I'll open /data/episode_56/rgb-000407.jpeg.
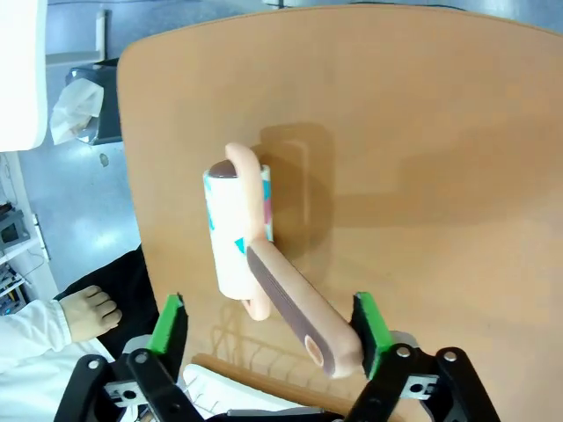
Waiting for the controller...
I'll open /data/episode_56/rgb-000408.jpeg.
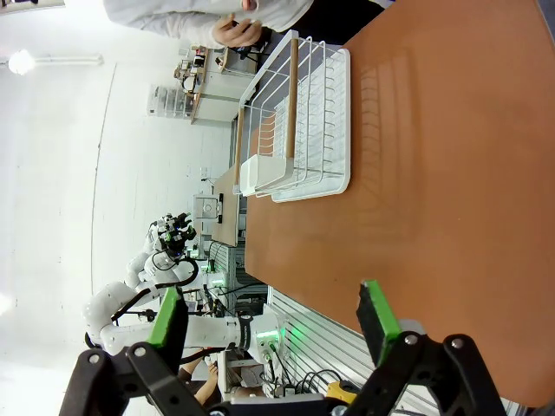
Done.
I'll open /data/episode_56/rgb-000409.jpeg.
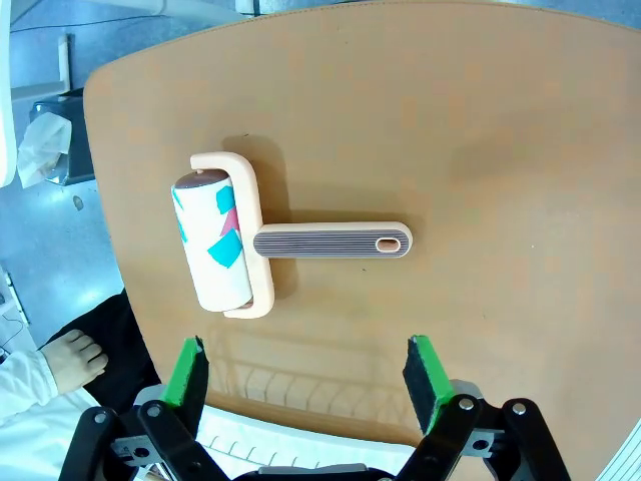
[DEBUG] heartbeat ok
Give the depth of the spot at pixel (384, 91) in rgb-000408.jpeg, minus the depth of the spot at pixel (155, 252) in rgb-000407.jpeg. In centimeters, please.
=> 14.2 centimetres
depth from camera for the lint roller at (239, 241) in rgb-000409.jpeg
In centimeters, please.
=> 27.7 centimetres
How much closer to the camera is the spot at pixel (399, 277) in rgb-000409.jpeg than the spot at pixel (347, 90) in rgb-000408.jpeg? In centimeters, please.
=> 31.1 centimetres
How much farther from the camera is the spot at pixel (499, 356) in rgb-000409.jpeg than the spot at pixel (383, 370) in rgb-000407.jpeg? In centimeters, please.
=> 19.0 centimetres
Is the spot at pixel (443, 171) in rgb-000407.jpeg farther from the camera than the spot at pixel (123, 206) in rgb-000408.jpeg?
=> No
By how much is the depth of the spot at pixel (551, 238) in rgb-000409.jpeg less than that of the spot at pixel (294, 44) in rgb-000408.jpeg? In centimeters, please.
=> 30.5 centimetres
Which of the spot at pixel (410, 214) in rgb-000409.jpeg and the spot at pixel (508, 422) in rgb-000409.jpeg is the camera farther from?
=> The spot at pixel (410, 214) in rgb-000409.jpeg
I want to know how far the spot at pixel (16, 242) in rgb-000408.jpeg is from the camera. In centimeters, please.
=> 409.3 centimetres
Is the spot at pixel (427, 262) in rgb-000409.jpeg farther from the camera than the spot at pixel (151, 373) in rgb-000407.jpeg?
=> Yes
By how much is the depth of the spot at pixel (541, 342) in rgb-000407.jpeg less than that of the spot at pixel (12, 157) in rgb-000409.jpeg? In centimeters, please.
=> 14.6 centimetres
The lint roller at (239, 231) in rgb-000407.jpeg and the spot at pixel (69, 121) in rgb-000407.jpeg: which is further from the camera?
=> The spot at pixel (69, 121) in rgb-000407.jpeg
